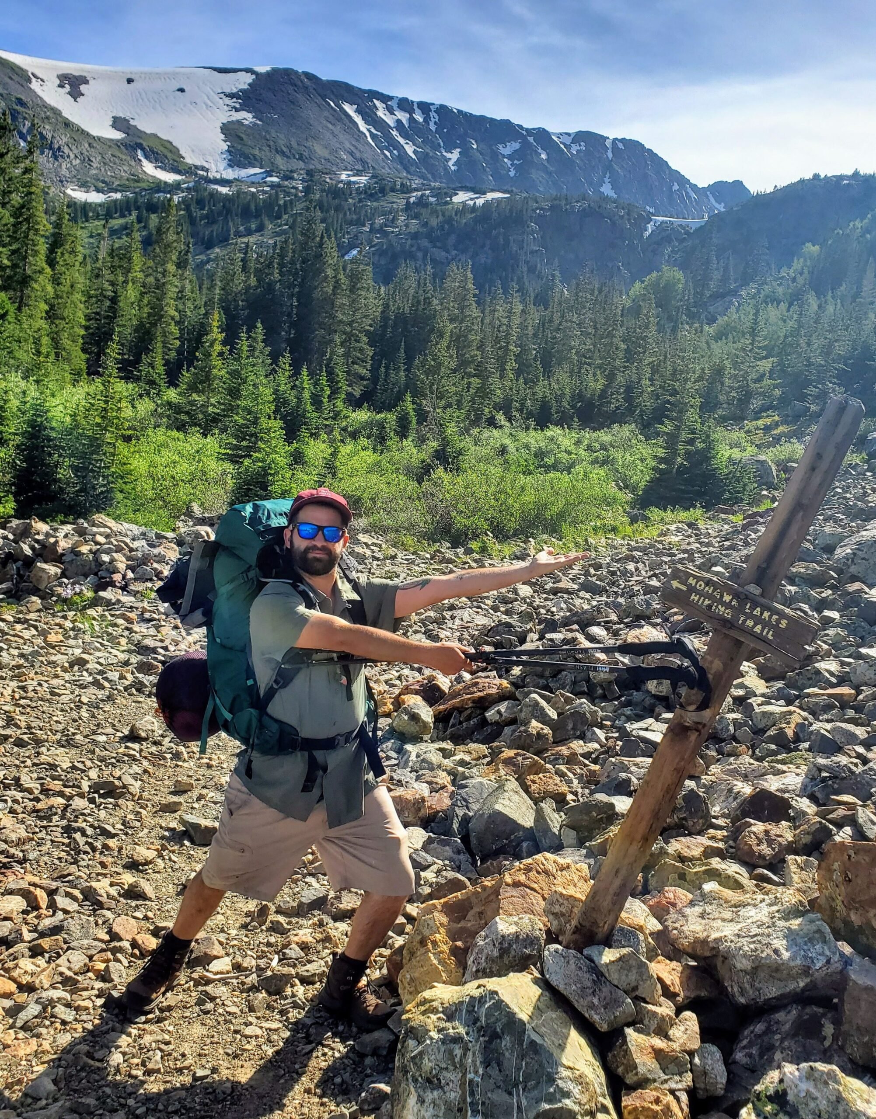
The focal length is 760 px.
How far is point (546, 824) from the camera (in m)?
4.62
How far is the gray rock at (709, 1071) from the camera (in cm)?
258.6
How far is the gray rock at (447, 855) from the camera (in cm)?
465.6
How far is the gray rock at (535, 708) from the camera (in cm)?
659.0
